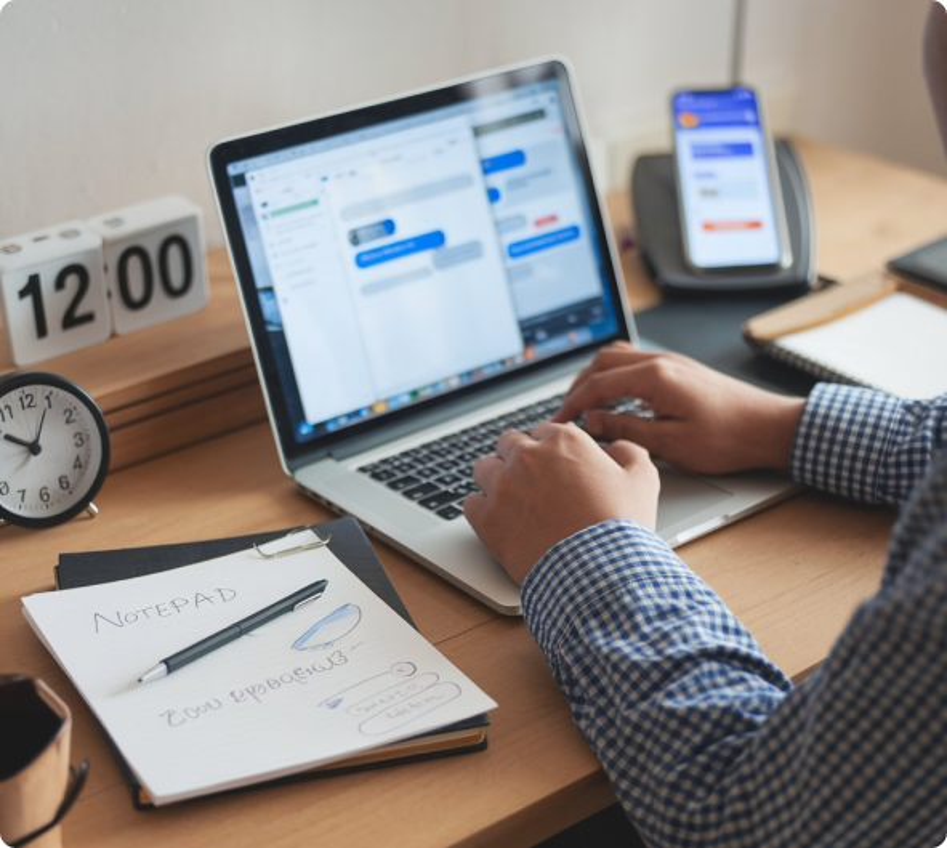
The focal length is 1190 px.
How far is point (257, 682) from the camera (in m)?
0.917
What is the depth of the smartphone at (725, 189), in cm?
139.4
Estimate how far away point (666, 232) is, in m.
1.417
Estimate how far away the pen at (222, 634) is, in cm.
81.8
